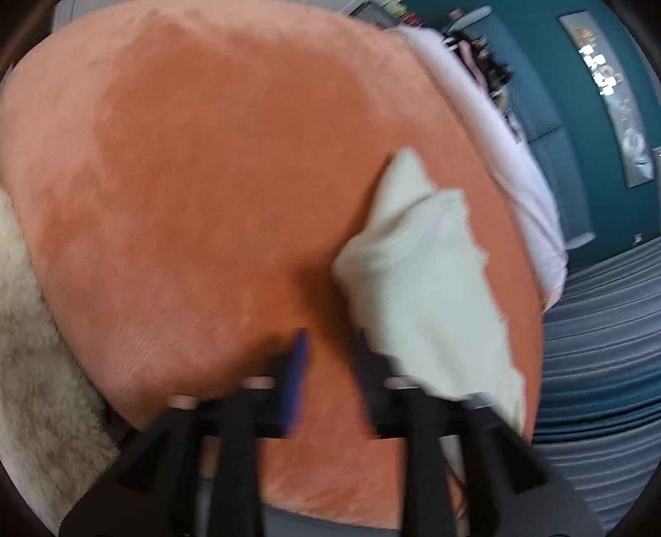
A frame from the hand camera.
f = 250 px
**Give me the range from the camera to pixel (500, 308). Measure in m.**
0.409

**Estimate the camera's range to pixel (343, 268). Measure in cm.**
14.7

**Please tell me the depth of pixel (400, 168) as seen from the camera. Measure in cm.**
22.1

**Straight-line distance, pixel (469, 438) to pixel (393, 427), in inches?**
0.9

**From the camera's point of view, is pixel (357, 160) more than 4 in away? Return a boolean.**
true

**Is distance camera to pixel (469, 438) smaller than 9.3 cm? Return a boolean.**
true

